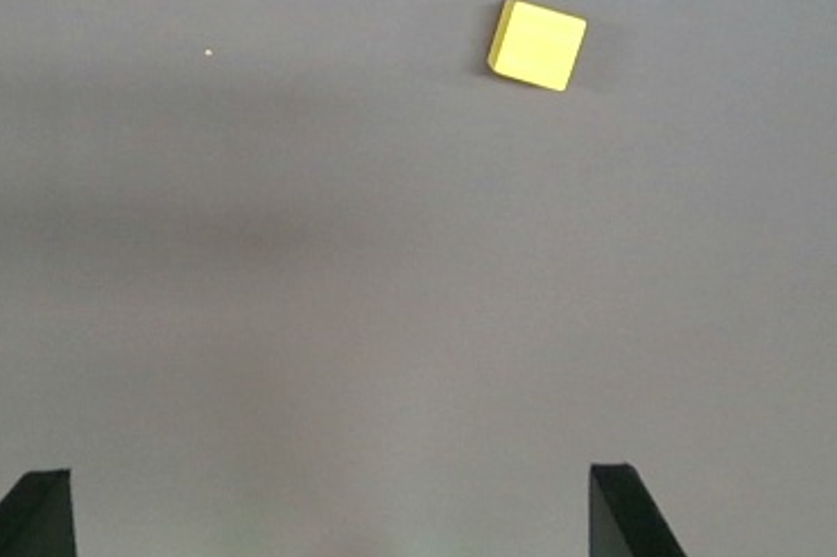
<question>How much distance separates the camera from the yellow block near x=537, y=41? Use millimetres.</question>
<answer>578mm</answer>
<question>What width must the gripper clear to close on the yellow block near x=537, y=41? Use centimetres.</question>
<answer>6cm</answer>
